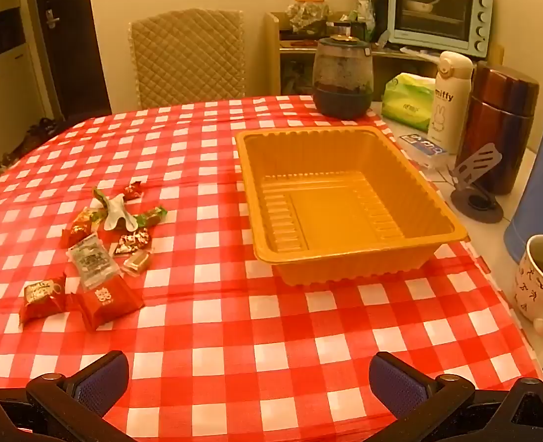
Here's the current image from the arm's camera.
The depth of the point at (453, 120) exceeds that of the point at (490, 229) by 13.4 centimeters.
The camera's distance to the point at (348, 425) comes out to 25.1 centimeters.
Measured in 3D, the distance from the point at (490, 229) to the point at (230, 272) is 36.0 centimeters.
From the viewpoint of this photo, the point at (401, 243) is 32.4 centimeters away.
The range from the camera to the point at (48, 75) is 272.1 centimeters.
